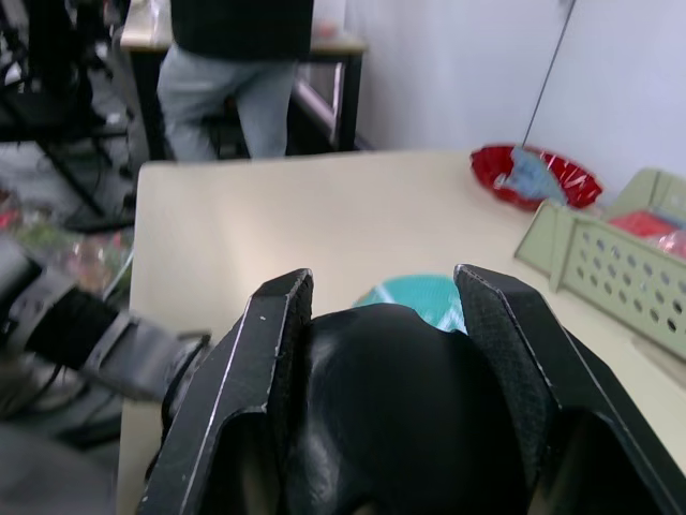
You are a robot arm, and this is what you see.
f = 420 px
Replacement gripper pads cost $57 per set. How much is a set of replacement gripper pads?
$57 per set
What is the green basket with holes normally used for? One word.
Storage
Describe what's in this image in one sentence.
A black gripper points over a pale table with a teal object between its fingers, a shiny red bowl holding something blue, and a light green basket, while a person in jeans stands in the background.
Estimate depth: the point at [597, 175]. Measure in m.
That's 0.817 meters.
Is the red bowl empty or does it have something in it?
Has something blue in it
Report the depth value at the point at [459, 337]. Measure in m.
That's 0.082 meters.
So how far away from us is the point at [530, 230] in this picture? Measure in m.
0.559 meters.
Quick sanity check: the point at [412, 420] more than 0.14 meters out from the camera?
No
